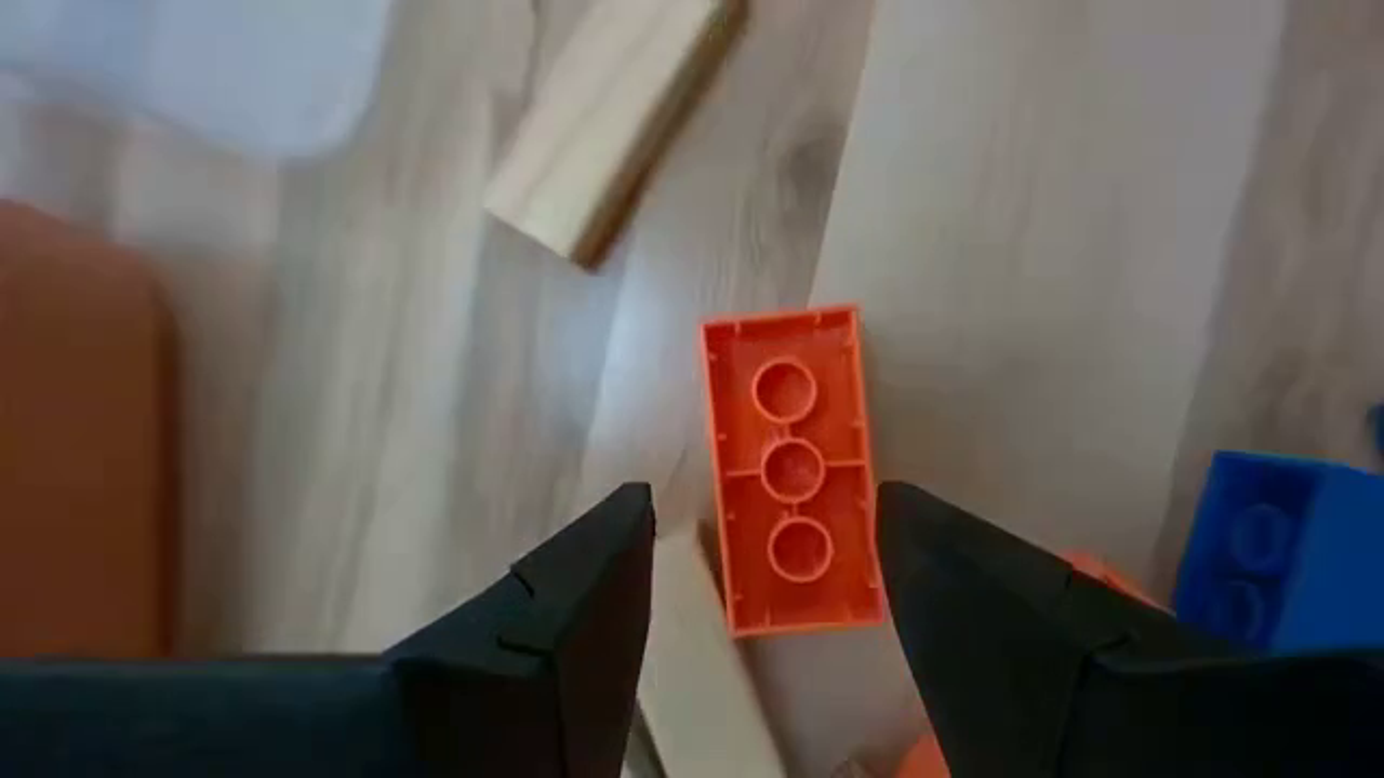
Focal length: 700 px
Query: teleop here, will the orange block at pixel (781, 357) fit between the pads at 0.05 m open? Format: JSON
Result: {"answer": true}
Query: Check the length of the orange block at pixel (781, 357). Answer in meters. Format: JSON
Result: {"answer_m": 0.06}
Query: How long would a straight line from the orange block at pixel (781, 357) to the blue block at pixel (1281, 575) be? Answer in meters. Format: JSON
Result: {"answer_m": 0.10}
